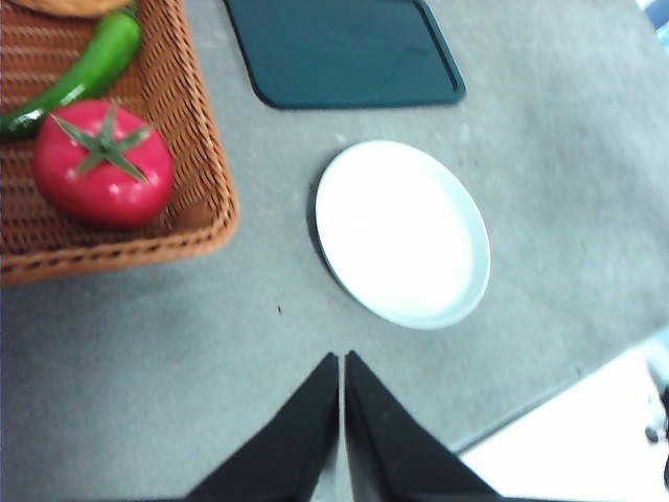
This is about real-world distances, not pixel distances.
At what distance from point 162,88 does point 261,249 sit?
14.3 centimetres

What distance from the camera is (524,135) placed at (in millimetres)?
609

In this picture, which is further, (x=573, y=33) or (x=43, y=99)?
(x=573, y=33)

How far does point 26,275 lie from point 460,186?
0.383 meters

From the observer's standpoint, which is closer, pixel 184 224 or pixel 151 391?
pixel 151 391

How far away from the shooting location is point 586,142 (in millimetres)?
665

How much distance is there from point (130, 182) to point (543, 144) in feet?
1.714

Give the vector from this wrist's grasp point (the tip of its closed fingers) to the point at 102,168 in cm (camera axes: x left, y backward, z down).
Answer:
(14.0, -15.3, -7.7)

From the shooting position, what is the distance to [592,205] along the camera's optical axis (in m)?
0.615

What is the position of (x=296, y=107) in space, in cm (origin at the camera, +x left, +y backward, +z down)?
(4.4, -45.5, -13.8)

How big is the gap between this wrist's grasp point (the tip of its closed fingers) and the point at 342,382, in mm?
107

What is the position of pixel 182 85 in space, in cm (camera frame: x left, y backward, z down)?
(11.7, -34.8, -12.1)

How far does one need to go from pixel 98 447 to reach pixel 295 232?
20.8 cm

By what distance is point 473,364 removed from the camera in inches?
17.19

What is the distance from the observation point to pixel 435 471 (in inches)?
2.83

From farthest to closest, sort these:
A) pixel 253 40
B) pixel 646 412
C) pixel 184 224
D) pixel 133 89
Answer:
pixel 646 412 > pixel 253 40 > pixel 133 89 > pixel 184 224

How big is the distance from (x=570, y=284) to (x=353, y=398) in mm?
508

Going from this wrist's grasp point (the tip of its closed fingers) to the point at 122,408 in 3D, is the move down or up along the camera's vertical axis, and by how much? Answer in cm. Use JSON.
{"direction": "down", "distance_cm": 7.0}

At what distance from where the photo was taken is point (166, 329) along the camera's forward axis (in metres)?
0.332

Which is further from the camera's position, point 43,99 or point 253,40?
point 253,40

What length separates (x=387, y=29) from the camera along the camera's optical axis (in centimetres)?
56.2

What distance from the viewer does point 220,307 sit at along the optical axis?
0.354m

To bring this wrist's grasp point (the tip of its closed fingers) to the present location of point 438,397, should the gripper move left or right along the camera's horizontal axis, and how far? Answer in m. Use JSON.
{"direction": "right", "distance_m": 0.081}

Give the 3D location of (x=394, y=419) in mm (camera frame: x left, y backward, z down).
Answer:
(-9, -86, 31)

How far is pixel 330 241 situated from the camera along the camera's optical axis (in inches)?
16.22

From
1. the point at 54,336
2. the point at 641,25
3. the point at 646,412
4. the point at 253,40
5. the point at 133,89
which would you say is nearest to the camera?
the point at 54,336

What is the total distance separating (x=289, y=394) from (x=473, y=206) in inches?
10.59
